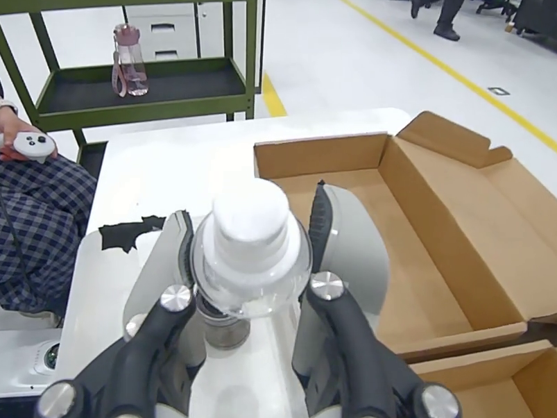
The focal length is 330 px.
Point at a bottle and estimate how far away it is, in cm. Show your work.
Location: (127, 77)
Edge pixels: (127, 24), (130, 95)
Size in pixels = √((130 - 127)² + (95 - 24)²) = 71 px
True size ≈ 21.7 cm
Depth = focal length × true size / size in pixels = 330 × 21.7 / 71 = 100.9 cm
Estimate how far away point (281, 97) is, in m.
1.990
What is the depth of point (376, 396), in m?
0.064
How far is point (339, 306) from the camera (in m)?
0.084
